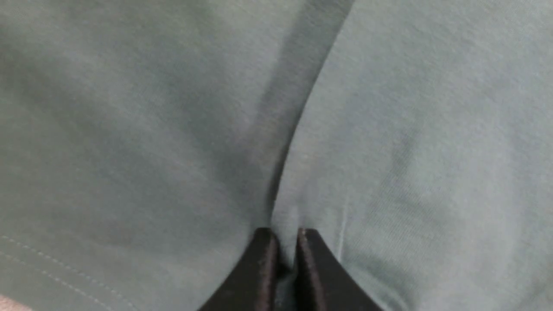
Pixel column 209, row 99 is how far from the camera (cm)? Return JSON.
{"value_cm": 11.7}

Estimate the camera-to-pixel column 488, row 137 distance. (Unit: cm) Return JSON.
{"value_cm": 12.2}

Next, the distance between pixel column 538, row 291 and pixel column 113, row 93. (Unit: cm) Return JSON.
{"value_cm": 15.7}

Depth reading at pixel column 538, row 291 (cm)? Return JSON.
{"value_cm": 13.9}

